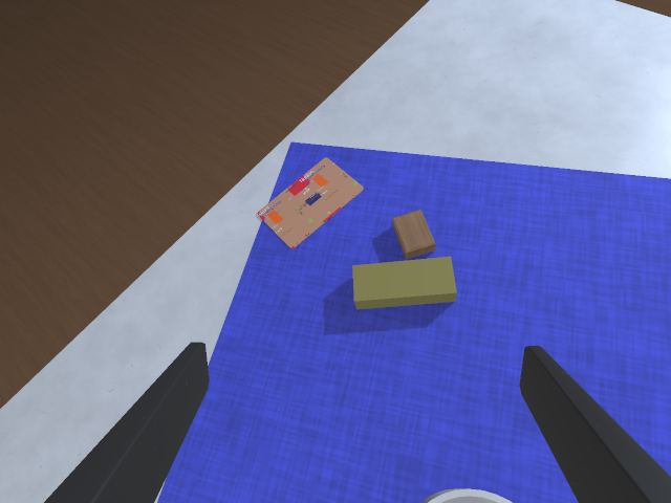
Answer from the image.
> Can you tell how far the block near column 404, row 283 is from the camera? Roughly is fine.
Depth: 13 inches.
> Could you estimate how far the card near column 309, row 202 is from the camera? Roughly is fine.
Its depth is about 16 inches.
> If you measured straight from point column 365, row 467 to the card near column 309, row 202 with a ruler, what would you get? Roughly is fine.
It comes to 9 inches.
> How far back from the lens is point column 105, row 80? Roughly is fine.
76 inches from the camera.
